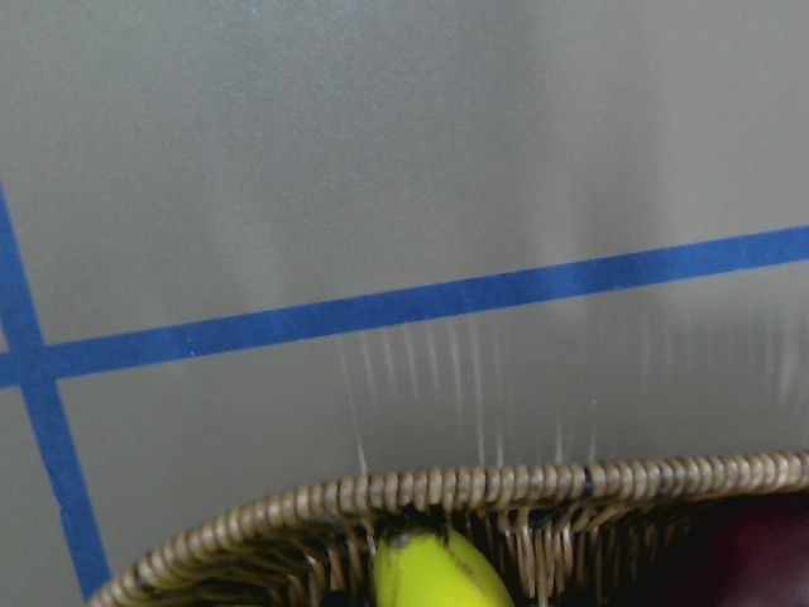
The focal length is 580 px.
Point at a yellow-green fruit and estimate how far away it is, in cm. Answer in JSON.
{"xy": [425, 568], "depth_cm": 12.8}
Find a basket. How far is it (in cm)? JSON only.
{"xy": [563, 531], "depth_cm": 16.5}
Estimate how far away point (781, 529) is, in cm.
13.3
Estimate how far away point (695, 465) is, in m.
0.133
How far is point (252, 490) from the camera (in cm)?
17.2
